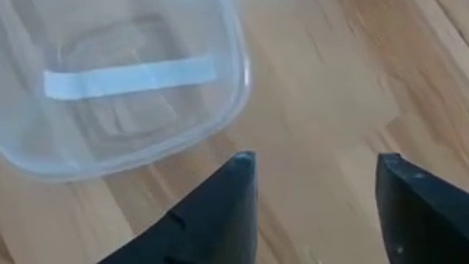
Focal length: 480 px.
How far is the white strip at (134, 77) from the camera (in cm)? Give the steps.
True size ≈ 7.4 cm
Edge pixels: (44, 87), (214, 70)
Size in the image = √((214 - 44)² + (87 - 70)²) = 171 px
Distance = focal length × true size / size in the image = 480 × 7.4 / 171 = 20.8 cm
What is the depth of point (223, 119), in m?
0.21
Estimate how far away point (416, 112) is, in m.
0.22
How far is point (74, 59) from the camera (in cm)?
21.0
